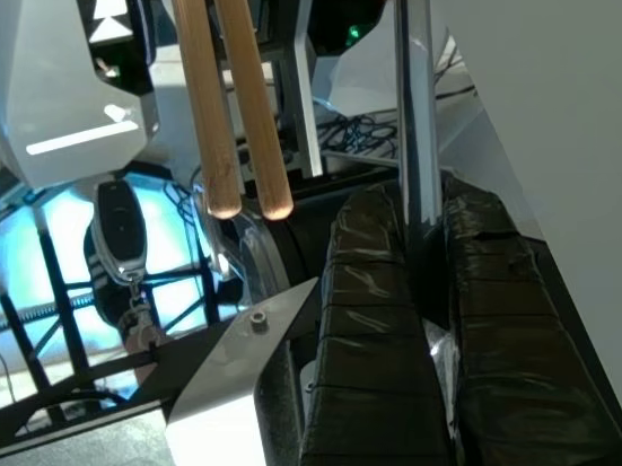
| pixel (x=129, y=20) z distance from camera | 74 cm |
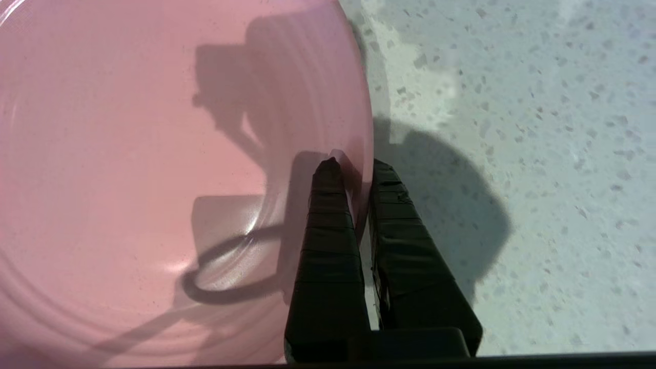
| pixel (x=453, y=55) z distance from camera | 13 cm |
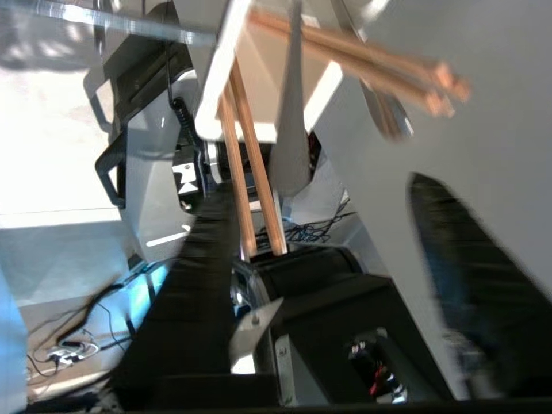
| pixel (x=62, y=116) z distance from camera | 82 cm |
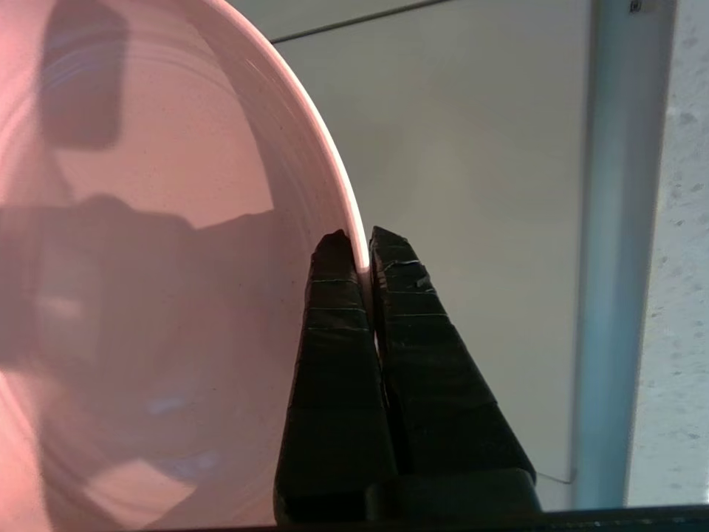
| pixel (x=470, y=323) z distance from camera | 34 cm |
